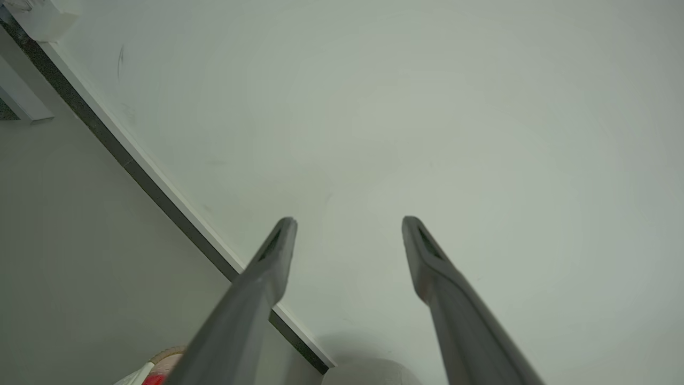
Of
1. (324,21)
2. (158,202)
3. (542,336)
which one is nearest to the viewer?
(324,21)

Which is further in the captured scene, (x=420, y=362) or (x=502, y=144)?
(x=420, y=362)

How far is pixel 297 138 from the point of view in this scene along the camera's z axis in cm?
57.1

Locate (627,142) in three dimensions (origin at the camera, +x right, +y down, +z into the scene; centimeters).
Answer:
(61.0, -13.2, 53.2)

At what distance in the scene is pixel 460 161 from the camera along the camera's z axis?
575 millimetres

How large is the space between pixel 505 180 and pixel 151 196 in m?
0.851

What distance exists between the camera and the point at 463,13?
0.460 metres

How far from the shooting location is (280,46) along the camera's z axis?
0.497 metres

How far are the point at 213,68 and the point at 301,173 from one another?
27.7 centimetres

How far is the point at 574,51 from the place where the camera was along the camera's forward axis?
471 millimetres

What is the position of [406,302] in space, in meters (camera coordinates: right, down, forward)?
(0.185, 0.290, 0.758)

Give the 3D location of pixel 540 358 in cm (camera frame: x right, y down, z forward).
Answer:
(65.3, 51.4, 83.3)

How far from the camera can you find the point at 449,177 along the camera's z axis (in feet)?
1.945

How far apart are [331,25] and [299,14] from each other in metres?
0.062

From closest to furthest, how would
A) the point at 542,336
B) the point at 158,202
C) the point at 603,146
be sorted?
1. the point at 603,146
2. the point at 158,202
3. the point at 542,336

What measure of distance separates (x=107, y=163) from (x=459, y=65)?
31.05 inches

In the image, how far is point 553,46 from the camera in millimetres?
471

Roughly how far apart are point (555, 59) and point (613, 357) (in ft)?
3.271

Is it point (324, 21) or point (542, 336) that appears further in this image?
point (542, 336)

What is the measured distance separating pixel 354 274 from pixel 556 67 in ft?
2.110

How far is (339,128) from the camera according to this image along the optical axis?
0.558 metres

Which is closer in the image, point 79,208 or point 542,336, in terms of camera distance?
point 79,208

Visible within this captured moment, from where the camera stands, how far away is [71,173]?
497mm
